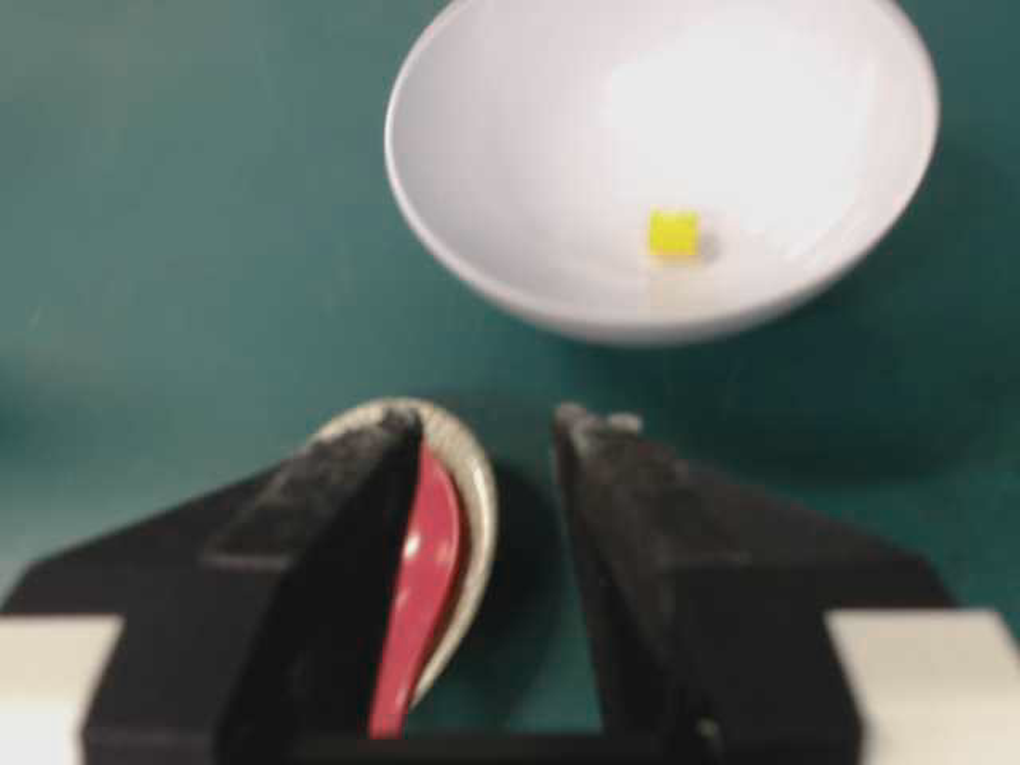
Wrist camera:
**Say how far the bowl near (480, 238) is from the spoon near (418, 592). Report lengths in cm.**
11.2 cm

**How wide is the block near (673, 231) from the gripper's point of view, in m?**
0.016 m

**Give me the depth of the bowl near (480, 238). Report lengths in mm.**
324 mm

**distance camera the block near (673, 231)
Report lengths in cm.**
32.8 cm

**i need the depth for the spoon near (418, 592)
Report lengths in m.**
0.282 m

